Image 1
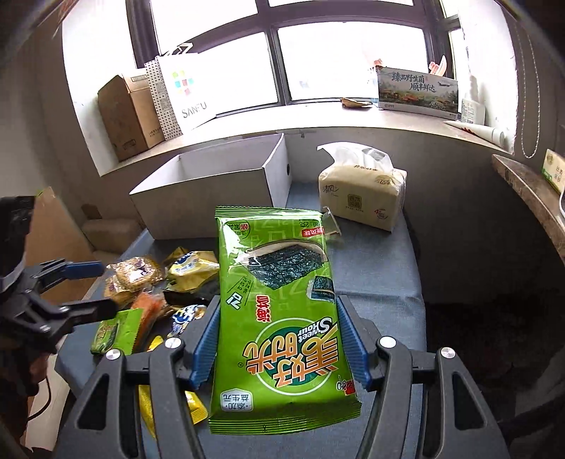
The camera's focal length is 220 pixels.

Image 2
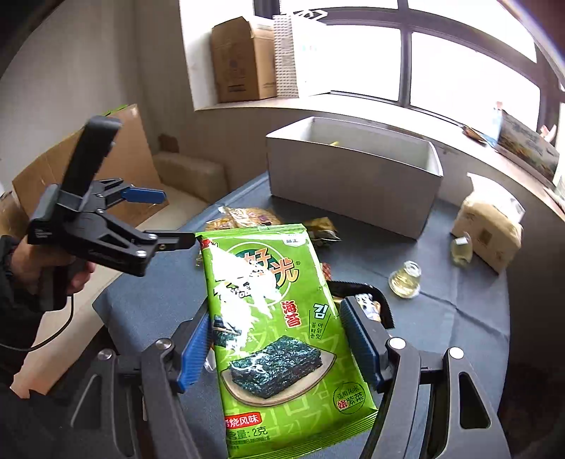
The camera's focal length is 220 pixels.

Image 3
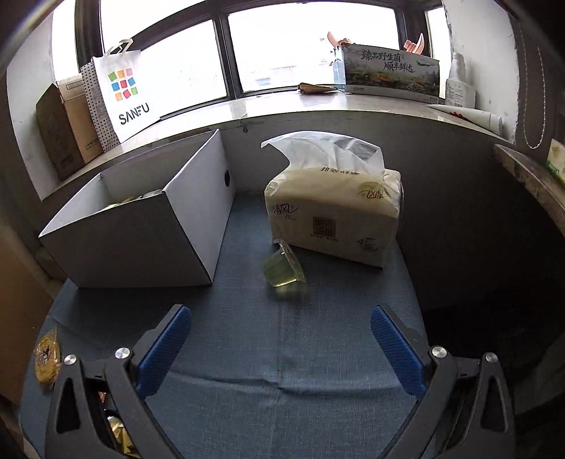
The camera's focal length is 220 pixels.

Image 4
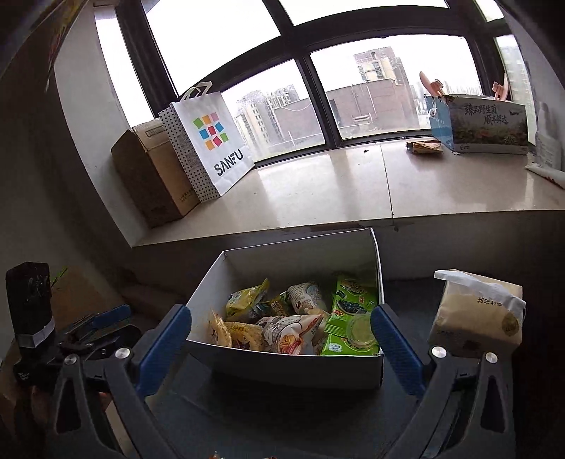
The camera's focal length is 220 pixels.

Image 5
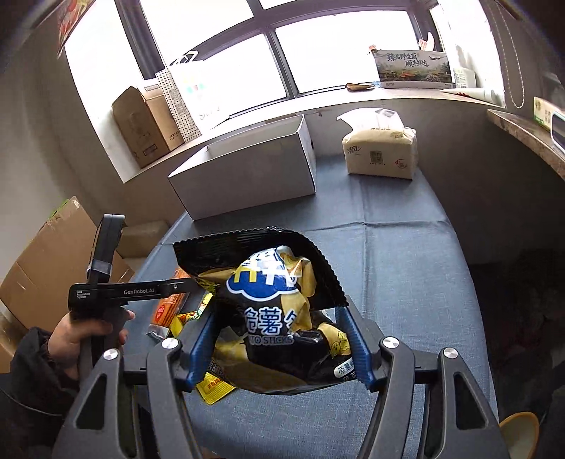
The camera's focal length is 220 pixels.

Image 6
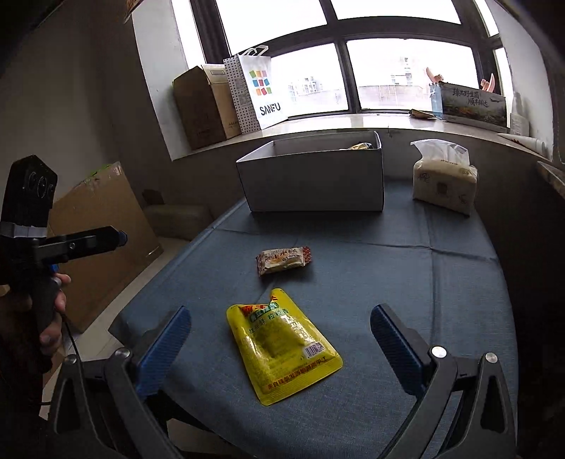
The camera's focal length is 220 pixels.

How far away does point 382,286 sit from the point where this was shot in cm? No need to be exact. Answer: 24cm.
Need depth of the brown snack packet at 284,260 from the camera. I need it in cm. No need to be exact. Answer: 30cm.
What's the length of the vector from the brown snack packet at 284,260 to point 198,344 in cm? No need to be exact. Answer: 16cm.
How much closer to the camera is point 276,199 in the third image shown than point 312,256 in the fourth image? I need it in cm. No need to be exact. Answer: 15cm.
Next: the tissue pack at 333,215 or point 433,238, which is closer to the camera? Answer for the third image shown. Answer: The tissue pack at 333,215.
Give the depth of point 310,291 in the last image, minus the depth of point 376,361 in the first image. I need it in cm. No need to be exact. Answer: 20cm.
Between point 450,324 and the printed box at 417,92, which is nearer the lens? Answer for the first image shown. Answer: The printed box at 417,92.
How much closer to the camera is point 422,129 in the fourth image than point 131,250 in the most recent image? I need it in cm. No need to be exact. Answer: 20cm.
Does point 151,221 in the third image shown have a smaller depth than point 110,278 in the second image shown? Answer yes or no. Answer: Yes.
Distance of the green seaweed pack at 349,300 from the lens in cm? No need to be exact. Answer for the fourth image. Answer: 30cm.
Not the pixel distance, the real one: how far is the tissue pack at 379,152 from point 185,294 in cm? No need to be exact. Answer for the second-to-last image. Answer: 39cm.
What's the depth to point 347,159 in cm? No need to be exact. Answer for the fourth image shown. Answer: 60cm.
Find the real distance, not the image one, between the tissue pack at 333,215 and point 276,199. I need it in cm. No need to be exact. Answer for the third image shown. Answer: 6cm.
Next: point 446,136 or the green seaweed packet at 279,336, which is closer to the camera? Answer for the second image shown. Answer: The green seaweed packet at 279,336.
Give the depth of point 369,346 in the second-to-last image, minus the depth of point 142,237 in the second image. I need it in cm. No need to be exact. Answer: -8cm.
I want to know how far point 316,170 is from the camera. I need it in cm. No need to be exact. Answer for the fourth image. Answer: 60cm.
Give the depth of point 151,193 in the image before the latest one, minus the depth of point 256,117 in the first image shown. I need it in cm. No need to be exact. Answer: 15cm.
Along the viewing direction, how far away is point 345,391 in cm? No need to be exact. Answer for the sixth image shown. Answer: 16cm.
